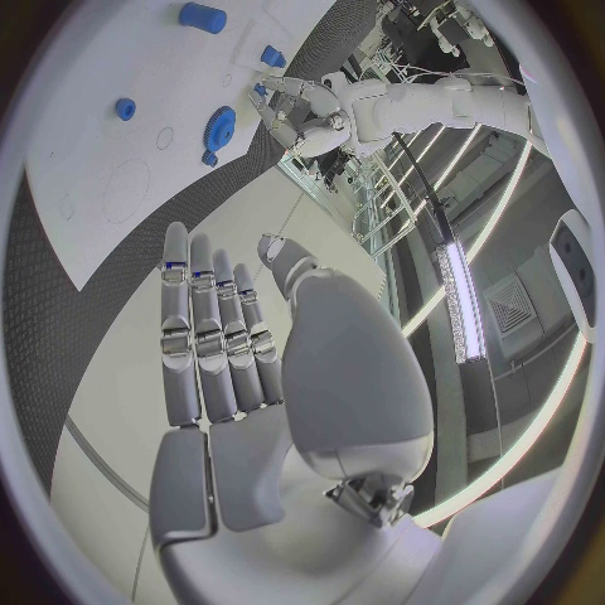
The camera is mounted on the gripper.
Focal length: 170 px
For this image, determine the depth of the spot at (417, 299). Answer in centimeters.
about 177.3 centimeters
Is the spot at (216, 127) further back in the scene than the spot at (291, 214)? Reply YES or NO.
NO
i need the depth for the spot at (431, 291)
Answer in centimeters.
about 166.1 centimeters
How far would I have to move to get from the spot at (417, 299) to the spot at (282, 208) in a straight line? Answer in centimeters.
about 181.1 centimeters
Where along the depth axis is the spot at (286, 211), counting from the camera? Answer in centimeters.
about 99.0 centimeters
